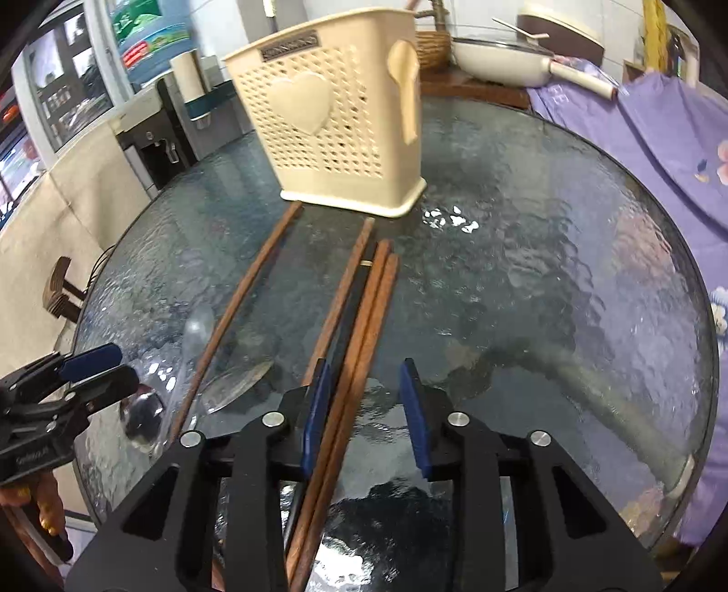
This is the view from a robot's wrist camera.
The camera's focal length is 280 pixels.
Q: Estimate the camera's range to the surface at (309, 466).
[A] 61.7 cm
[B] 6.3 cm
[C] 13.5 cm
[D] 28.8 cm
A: [B] 6.3 cm
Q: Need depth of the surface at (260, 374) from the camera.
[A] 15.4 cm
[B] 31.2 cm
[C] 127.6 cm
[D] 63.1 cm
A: [A] 15.4 cm
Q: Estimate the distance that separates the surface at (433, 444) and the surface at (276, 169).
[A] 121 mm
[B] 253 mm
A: [B] 253 mm
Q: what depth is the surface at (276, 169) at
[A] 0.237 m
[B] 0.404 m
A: [A] 0.237 m
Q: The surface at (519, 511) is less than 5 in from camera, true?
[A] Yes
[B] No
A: [A] Yes
